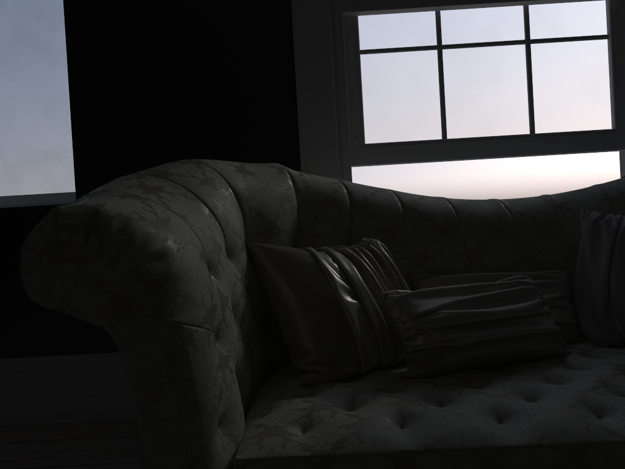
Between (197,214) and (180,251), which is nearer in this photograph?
(180,251)

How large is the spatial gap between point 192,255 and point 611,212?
1616 mm

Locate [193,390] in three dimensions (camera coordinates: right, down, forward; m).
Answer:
(-0.23, 0.28, 1.05)

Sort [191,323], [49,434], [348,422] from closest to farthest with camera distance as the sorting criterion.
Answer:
1. [191,323]
2. [348,422]
3. [49,434]

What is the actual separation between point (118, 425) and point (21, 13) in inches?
91.1

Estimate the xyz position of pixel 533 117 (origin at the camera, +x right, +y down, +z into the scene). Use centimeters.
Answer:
(108, -62, 263)

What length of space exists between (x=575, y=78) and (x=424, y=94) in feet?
2.42

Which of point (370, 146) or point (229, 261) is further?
point (370, 146)

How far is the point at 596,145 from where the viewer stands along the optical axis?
103 inches

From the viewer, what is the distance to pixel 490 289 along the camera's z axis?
164 cm

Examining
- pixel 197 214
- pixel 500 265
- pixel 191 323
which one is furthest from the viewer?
pixel 500 265

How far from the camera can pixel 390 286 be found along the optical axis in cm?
172

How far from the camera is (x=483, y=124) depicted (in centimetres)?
264

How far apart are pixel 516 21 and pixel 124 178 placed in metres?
2.12

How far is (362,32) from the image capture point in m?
2.64

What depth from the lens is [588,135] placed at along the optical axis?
2.61 metres

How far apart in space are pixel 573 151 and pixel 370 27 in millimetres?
1148

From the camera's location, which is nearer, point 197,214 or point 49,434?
point 197,214

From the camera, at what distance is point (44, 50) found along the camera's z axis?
303cm

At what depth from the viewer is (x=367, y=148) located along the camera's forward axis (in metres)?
2.62

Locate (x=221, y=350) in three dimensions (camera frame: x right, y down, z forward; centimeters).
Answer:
(-20, 24, 122)

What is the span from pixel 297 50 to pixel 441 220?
1.12 m

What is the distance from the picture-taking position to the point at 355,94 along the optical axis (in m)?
2.62
